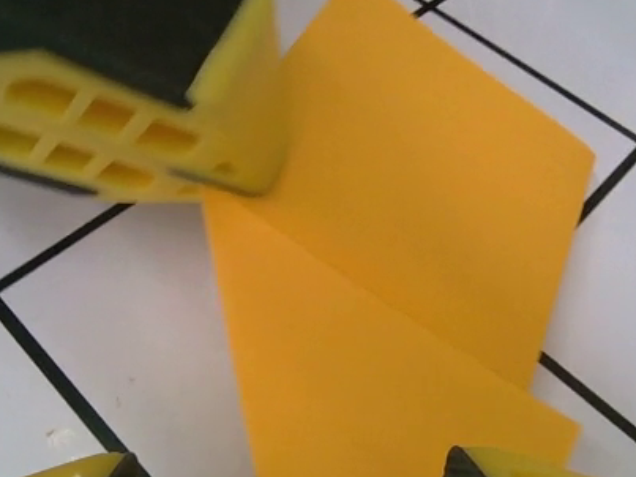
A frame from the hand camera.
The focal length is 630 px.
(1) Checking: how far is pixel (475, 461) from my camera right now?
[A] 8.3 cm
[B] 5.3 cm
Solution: A
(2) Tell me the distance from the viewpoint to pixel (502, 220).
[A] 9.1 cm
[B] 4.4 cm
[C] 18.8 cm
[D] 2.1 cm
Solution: C
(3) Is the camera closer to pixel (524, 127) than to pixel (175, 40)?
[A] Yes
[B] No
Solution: B
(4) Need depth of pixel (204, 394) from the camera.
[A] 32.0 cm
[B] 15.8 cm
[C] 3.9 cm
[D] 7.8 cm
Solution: B
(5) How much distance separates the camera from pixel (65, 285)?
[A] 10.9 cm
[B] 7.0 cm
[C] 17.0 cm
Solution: C
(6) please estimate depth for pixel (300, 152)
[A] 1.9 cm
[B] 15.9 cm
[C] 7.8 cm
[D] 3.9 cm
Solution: B
